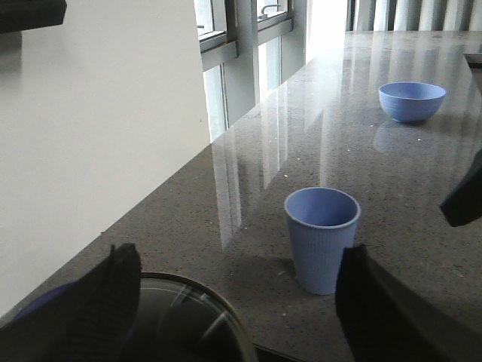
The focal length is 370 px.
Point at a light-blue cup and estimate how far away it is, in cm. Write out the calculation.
Pixel: (324, 214)
Edges: (322, 187), (322, 294)
Size in the image = 294 - 187 = 107 px
Real size ≈ 12.7 cm
Distance = focal length · real size / size in the image = 370 · 12.7 / 107 = 43.9 cm
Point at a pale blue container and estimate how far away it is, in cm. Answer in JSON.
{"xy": [407, 101], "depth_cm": 87.4}
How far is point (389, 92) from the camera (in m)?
0.997
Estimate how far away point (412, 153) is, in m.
0.761
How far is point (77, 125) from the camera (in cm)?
50.6
